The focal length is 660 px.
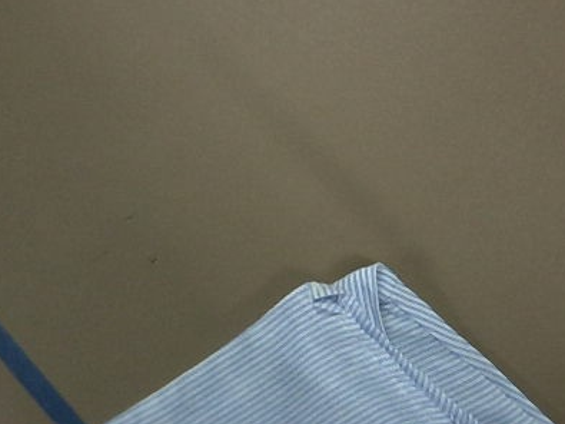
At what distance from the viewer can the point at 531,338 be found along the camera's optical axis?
26.0 centimetres

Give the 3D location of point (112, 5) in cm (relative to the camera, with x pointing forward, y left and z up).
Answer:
(29.5, 7.5, 9.1)

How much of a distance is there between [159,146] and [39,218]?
0.062 metres

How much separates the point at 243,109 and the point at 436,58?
8.4 cm

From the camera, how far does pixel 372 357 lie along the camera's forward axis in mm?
269

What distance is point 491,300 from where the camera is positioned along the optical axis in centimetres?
26.3

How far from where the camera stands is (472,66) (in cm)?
26.6

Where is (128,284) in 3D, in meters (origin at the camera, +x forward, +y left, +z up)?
(0.291, 0.066, -0.031)

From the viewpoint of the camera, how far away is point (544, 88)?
0.260 m

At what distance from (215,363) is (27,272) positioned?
0.304 feet

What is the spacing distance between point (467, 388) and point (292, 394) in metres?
0.071

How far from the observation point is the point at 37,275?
299 millimetres

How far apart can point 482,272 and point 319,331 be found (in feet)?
0.232

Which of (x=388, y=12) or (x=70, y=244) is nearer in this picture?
(x=388, y=12)

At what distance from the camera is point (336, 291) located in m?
0.272

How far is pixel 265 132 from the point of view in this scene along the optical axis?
0.924 feet

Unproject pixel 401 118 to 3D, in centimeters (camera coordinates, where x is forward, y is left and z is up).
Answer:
(27.0, -4.9, 3.9)

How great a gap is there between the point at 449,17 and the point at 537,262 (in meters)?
0.107

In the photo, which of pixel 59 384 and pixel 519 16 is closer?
pixel 519 16

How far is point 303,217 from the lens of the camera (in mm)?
278

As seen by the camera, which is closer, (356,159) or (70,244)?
(356,159)
